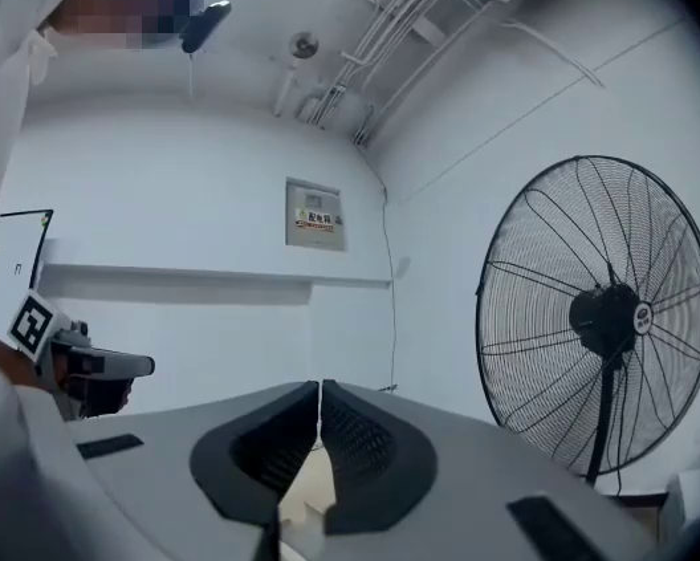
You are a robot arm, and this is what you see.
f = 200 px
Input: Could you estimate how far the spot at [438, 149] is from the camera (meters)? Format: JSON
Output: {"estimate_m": 1.41}
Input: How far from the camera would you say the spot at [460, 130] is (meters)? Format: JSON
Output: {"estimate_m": 1.23}
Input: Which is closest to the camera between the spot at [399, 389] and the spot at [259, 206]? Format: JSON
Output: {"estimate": "spot at [259, 206]"}
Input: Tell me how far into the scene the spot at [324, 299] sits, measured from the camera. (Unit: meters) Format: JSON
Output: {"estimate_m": 1.35}
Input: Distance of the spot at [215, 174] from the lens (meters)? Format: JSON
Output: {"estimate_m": 1.09}
